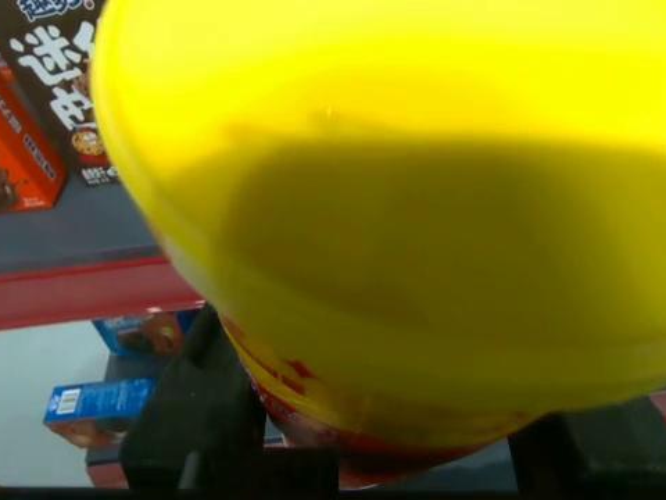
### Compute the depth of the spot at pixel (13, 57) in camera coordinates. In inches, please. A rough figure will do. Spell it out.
Eleven inches

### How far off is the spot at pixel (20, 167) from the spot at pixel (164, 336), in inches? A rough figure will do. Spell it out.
Fifteen inches

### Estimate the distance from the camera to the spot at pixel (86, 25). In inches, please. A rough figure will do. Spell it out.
Ten inches

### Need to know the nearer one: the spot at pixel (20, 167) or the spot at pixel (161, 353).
The spot at pixel (20, 167)

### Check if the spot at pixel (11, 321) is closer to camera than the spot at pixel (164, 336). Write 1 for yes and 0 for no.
1

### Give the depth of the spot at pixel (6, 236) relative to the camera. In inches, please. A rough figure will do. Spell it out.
Twelve inches

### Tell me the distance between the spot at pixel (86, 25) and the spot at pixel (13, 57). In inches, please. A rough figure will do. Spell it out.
Two inches

